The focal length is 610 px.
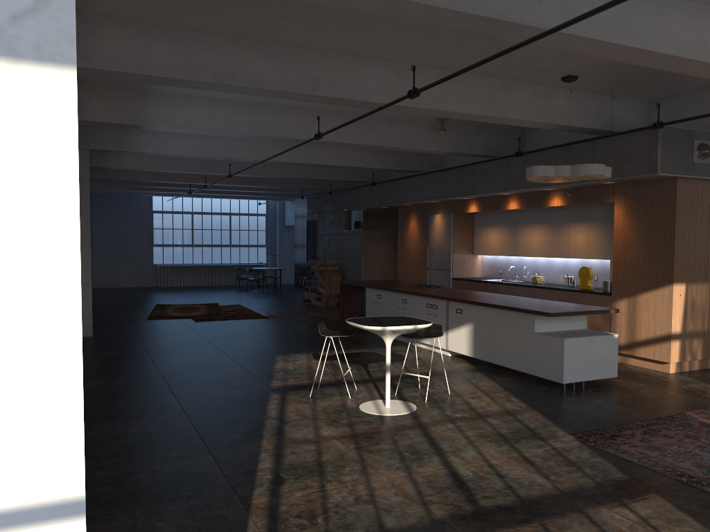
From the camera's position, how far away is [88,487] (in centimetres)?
445

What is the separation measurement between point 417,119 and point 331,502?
7965 millimetres

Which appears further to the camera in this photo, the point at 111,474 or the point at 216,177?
the point at 216,177

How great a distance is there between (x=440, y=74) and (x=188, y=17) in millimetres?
3142

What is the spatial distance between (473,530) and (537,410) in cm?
299

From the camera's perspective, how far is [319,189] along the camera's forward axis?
19.3 metres

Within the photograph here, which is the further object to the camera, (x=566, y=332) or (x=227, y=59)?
(x=566, y=332)

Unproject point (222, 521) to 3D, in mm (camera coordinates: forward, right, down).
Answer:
(3923, -1010, 1547)

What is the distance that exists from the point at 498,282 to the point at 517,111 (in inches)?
171

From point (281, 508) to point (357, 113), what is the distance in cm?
759

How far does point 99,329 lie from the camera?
1241cm

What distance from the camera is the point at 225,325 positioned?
13068 mm

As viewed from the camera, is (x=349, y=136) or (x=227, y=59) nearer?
(x=227, y=59)

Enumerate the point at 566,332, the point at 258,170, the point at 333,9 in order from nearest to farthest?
1. the point at 333,9
2. the point at 566,332
3. the point at 258,170

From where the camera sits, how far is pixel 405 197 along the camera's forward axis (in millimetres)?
14214

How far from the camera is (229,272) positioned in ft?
82.9

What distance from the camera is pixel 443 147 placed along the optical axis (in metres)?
11.2

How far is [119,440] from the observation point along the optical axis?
551 cm

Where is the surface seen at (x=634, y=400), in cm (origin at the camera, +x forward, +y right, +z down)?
(704, 291, 139)

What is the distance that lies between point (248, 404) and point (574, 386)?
391 centimetres

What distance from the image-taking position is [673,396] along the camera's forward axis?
7.25 metres

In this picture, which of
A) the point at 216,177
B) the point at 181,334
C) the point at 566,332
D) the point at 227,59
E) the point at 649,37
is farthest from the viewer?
the point at 216,177

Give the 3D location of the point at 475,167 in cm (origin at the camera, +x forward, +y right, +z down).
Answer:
(1168, 180, -213)
